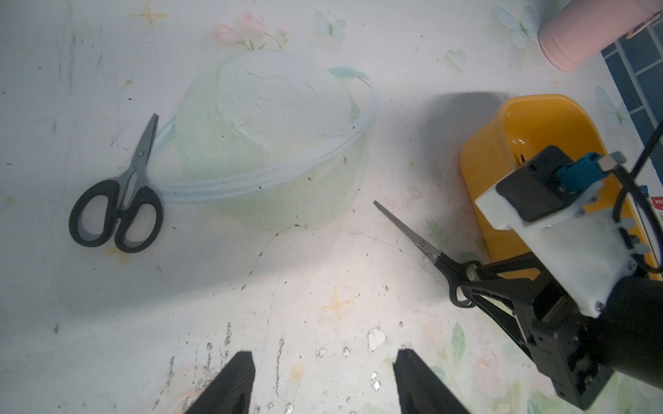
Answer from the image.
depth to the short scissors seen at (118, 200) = 18.8 centimetres
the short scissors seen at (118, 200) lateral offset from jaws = left by 16.7 centimetres
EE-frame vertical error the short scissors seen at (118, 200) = up by 1.7 centimetres
